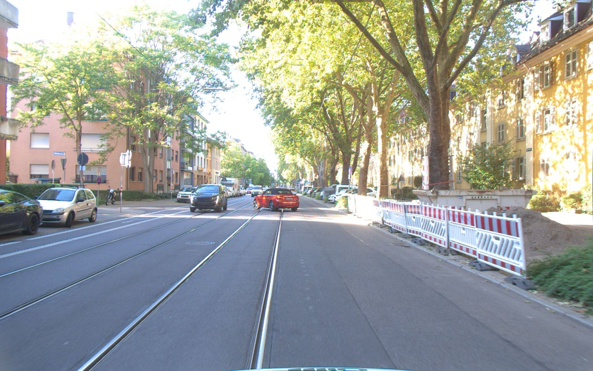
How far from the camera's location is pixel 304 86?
29226 mm

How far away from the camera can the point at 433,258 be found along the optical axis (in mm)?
11933

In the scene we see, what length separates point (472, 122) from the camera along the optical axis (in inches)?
1905

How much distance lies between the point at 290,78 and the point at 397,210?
61.9 ft

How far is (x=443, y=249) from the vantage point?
12412mm

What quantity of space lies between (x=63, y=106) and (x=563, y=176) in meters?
36.2

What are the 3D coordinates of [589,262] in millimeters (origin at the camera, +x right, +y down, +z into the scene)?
(4424, 1160, 7659)

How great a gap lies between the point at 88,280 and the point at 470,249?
308 inches

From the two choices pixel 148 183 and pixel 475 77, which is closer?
pixel 475 77

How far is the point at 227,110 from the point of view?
5231 centimetres

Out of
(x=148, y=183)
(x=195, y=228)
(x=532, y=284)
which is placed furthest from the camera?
(x=148, y=183)

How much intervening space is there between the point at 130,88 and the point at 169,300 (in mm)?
45428

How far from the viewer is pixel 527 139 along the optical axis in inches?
1425

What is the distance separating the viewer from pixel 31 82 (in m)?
38.8

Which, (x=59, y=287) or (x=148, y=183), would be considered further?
(x=148, y=183)

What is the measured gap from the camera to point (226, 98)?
48300 mm

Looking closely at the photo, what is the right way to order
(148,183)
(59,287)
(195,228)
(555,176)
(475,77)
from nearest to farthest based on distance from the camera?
(59,287) → (195,228) → (475,77) → (555,176) → (148,183)

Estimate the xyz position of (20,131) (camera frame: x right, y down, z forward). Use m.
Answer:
(-14.70, -2.54, 26.07)

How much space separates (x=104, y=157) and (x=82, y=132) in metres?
3.88

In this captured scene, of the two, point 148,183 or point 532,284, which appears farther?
point 148,183

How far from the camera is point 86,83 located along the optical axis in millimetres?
37723

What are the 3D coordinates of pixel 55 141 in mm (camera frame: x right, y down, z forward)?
(-23494, -3704, 47700)

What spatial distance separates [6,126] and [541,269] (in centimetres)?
2522
